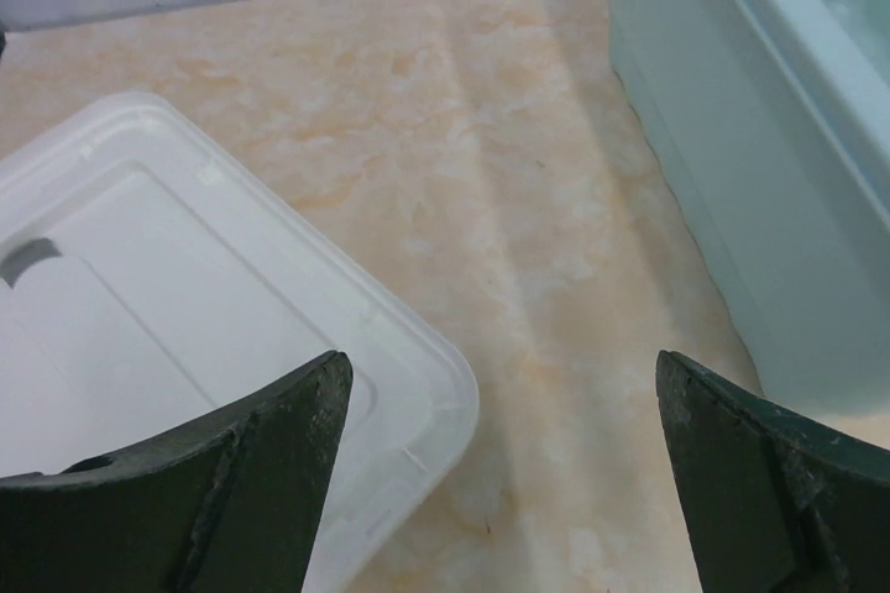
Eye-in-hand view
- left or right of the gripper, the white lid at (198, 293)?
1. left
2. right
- 1. left
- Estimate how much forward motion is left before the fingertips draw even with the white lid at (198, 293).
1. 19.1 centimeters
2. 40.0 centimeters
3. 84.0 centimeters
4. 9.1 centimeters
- 4. 9.1 centimeters
